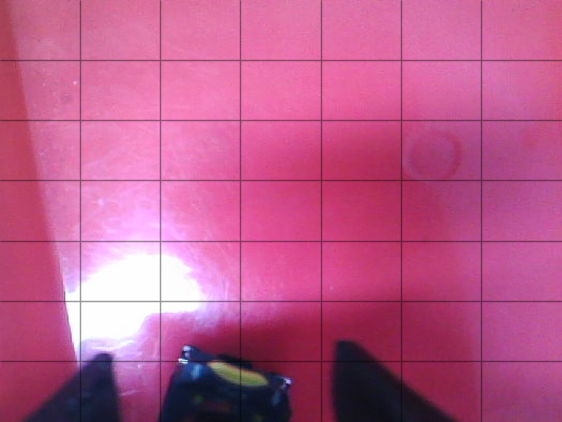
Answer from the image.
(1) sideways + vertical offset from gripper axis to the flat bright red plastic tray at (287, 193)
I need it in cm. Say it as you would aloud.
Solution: right two centimetres, then up three centimetres
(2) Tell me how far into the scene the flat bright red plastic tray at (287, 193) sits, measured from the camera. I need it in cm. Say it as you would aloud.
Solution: sixteen centimetres
